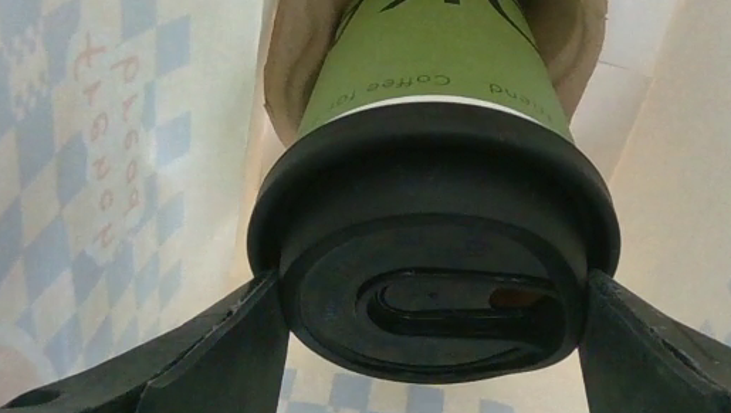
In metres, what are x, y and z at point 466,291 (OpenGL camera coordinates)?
(0.023, -0.019, -0.136)

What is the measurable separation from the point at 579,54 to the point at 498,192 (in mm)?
96

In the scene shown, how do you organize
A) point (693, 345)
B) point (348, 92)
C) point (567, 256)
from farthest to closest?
point (348, 92) → point (567, 256) → point (693, 345)

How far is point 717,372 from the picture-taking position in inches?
3.05

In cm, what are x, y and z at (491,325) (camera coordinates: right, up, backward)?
(3.0, -2.8, -14.2)

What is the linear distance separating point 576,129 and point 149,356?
212 millimetres

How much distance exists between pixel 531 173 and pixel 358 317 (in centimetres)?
5.1

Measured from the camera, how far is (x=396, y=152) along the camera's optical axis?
5.08 inches

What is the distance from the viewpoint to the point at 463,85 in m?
0.136

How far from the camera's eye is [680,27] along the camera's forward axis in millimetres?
228

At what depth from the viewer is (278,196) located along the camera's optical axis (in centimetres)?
14.0

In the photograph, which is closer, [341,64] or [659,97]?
[341,64]

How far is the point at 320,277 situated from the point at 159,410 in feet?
0.189

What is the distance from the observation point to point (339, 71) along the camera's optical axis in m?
0.159

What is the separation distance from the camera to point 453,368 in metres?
0.152

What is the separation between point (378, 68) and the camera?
14.8cm

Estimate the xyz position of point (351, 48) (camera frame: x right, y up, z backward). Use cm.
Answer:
(-0.3, 4.2, -16.4)

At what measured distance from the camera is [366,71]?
0.149 metres

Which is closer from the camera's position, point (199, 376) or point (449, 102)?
point (199, 376)

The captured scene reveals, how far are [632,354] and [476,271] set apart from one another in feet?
0.131

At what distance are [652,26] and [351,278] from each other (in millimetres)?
175

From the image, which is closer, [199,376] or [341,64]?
[199,376]

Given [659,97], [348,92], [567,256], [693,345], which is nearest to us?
[693,345]
